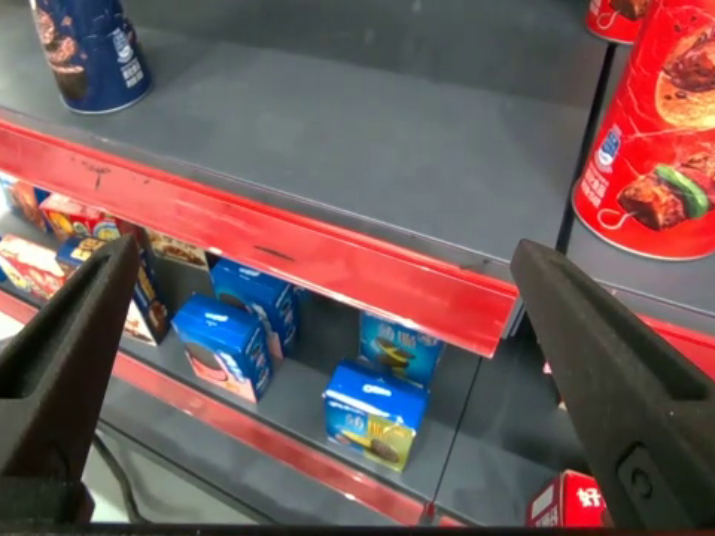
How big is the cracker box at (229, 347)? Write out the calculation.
Actual span ≈ 13.4 cm
Opposite edges: (174, 322), (270, 367)
Span in pixels = √((270 - 174)² + (367 - 322)²) = 106 px
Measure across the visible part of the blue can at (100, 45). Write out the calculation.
Actual span ≈ 5.9 cm
Opposite edges: (50, 64), (135, 33)
Span in pixels = √((135 - 50)² + (64 - 33)²) = 90 px
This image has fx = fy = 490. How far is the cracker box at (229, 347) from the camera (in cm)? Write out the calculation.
Distance from the camera = focal length × actual span / span in pixels = 490 × 13.4 / 106 = 61.9 cm
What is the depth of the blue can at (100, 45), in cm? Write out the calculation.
Distance from the camera = focal length × actual span / span in pixels = 490 × 5.9 / 90 = 32.1 cm
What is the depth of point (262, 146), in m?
0.30
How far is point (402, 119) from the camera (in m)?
0.30
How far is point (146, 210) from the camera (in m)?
0.32
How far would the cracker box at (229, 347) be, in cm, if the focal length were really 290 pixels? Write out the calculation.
Distance from the camera = focal length × actual span / span in pixels = 290 × 13.4 / 106 = 36.7 cm
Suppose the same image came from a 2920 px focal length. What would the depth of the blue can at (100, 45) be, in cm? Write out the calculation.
Distance from the camera = focal length × actual span / span in pixels = 2920 × 5.9 / 90 = 191.4 cm
